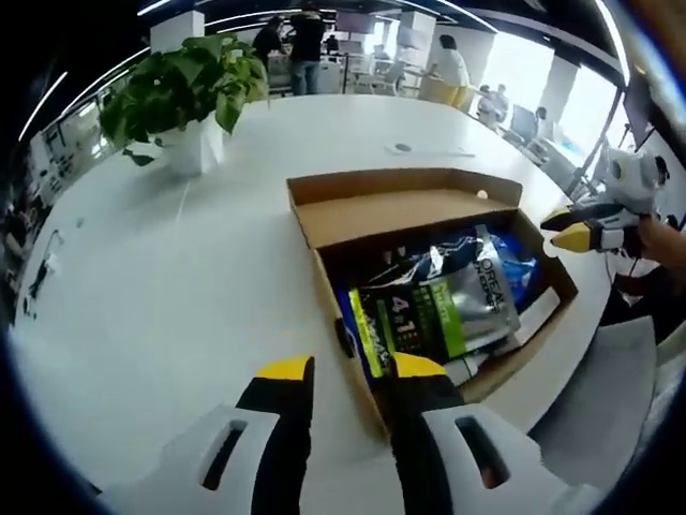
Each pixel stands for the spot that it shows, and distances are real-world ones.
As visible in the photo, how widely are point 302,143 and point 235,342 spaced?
44.5 centimetres

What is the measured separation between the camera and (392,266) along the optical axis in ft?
0.72

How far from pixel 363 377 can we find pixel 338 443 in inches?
4.15

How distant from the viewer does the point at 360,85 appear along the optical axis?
116.93 inches

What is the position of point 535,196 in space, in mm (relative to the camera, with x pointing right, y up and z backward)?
(539, 172, -483)

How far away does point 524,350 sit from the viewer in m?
0.15

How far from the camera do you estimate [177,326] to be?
20.2 centimetres

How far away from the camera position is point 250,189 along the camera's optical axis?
358mm

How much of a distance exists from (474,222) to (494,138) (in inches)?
33.47

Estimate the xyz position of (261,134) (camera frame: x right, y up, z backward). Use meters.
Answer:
(-0.239, 0.321, -0.505)

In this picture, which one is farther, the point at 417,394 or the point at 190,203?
the point at 190,203

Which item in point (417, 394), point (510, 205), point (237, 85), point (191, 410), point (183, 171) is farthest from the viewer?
point (183, 171)

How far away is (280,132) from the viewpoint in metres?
0.51

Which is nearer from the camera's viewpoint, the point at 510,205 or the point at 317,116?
the point at 510,205

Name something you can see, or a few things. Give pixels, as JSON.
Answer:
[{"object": "open cardboard shoe box", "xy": [413, 215]}]

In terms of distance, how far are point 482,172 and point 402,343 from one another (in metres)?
0.53

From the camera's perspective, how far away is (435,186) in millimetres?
378

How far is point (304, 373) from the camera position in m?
0.09
